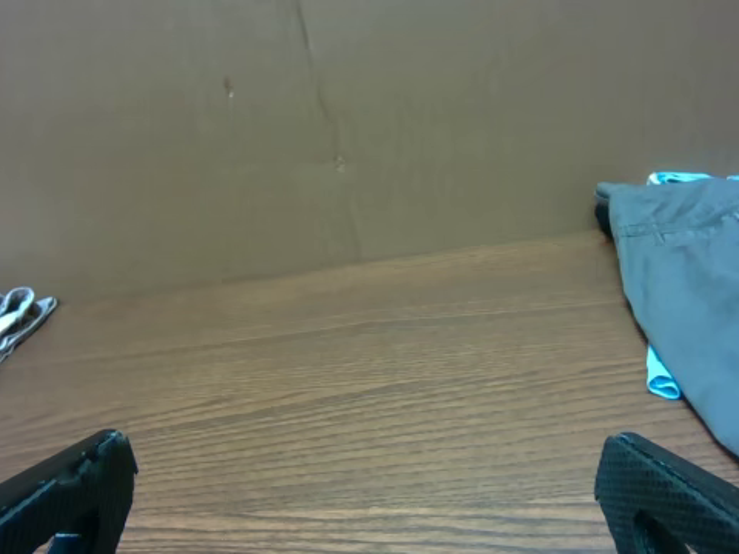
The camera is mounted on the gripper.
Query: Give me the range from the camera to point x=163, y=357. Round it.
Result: Estimated at 53 cm.
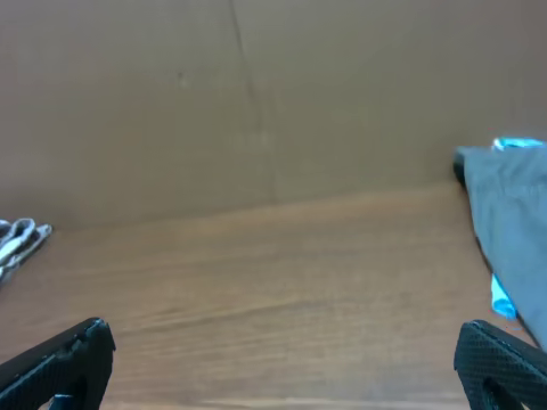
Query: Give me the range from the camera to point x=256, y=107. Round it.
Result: Estimated at 57 cm.
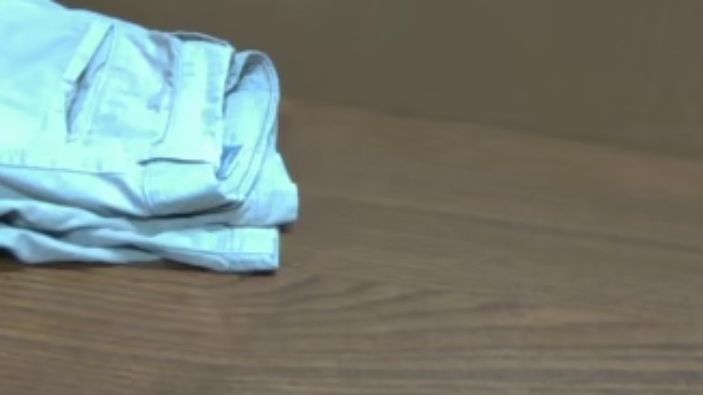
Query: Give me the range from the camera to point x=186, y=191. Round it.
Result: Estimated at 38 cm.
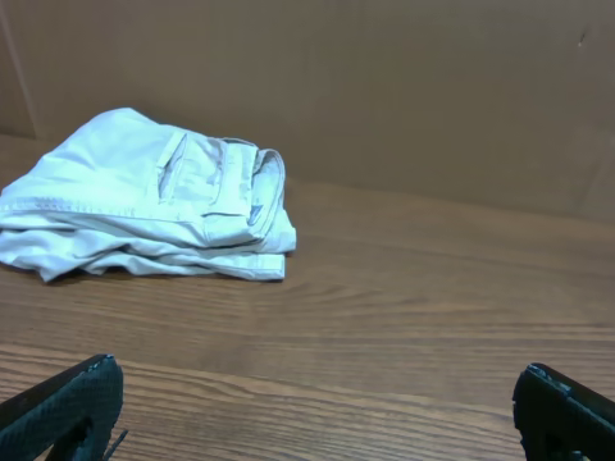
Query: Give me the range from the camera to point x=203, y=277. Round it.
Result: Estimated at 39 cm.
